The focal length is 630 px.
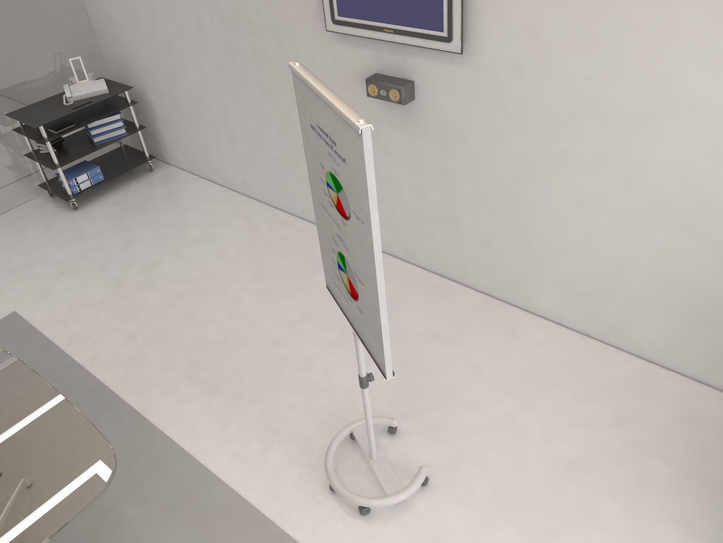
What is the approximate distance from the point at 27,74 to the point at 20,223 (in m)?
1.34

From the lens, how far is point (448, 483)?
3.22 m

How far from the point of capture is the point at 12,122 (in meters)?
5.70

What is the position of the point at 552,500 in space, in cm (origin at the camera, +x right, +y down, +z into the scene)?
(94, 113, 309)

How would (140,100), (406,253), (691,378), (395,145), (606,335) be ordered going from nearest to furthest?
(691,378) < (606,335) < (395,145) < (406,253) < (140,100)

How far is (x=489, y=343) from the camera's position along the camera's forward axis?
397 cm

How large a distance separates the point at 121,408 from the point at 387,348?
2223mm

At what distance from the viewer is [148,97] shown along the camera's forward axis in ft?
19.6

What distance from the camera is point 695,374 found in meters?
3.58

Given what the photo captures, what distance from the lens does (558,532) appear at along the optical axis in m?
2.96

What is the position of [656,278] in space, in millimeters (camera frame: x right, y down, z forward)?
(1612, 40, 3416)

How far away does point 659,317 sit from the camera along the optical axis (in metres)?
3.53

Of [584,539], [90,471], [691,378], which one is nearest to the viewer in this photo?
[90,471]

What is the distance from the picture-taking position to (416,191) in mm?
4273

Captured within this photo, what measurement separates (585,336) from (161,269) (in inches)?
126

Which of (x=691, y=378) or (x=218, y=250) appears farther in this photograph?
(x=218, y=250)

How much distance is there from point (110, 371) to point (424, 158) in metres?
2.48

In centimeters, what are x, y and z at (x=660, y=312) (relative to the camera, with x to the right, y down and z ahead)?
(168, 23, 351)

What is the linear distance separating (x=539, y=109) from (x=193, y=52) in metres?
3.07

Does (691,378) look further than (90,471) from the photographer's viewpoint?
Yes

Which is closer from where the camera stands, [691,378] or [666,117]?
[666,117]

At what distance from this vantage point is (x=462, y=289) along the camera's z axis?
442cm

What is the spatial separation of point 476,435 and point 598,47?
208cm
